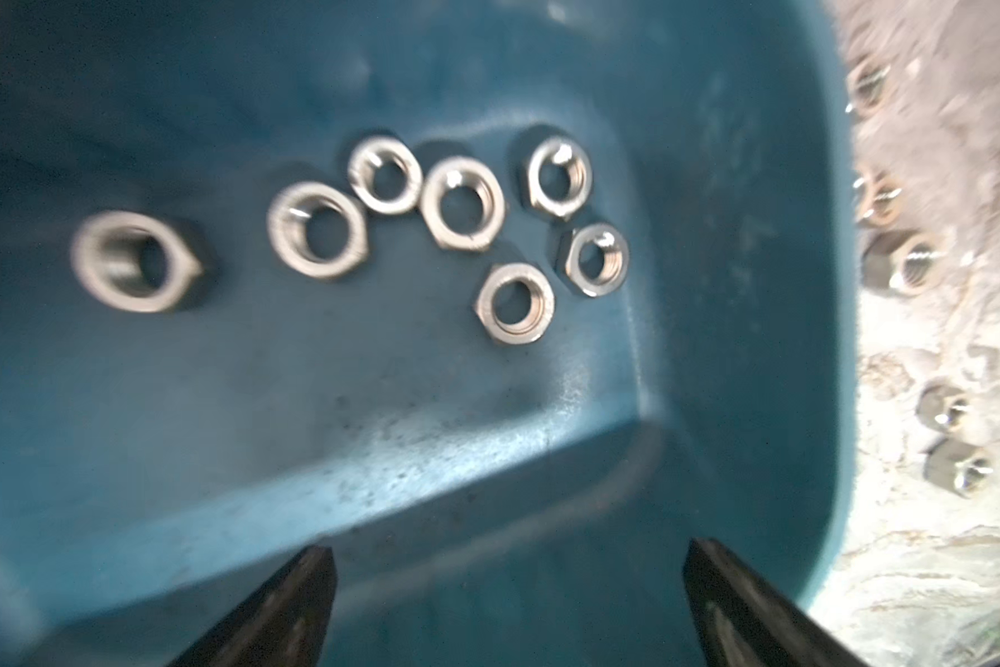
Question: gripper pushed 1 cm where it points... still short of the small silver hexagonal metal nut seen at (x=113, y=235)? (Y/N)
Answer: Y

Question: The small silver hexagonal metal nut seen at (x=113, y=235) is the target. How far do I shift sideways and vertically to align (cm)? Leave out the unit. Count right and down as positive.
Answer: (-10.0, -6.8)

